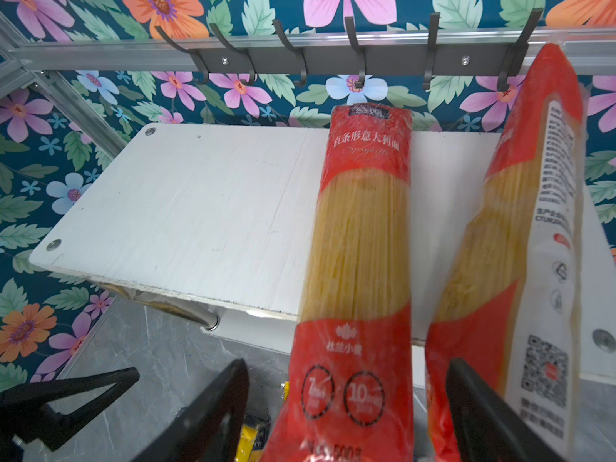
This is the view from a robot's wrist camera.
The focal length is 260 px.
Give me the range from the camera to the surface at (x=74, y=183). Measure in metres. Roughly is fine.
0.66 m
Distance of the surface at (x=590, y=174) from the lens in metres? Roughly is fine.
0.31 m
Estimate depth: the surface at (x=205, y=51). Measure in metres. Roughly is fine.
0.35 m
